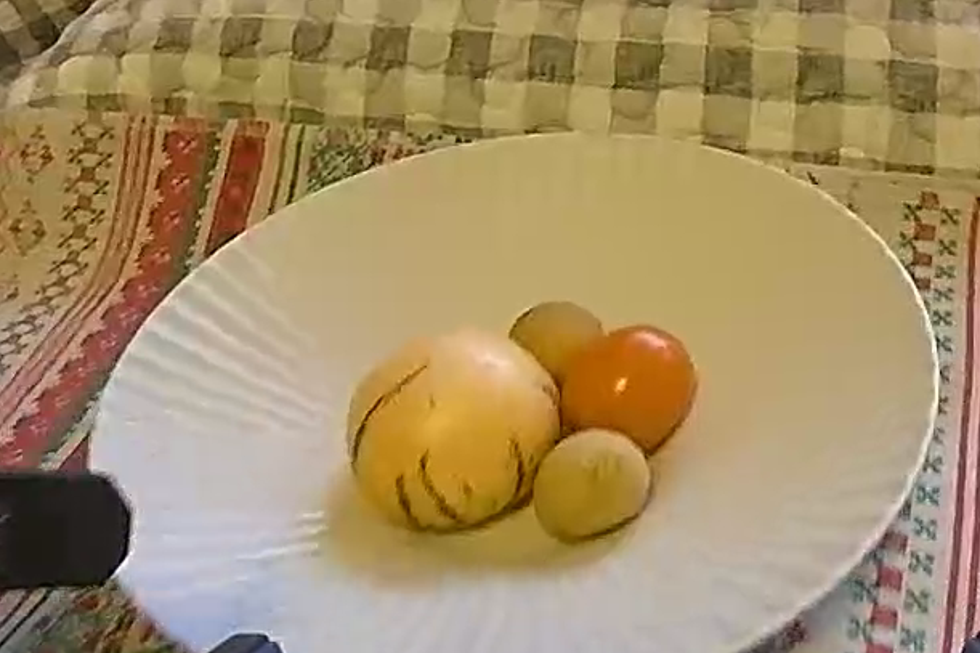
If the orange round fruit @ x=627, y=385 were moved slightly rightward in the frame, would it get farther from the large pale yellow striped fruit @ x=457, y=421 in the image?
Yes.
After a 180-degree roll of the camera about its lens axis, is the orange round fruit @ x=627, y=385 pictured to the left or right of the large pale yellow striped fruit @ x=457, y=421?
Left.
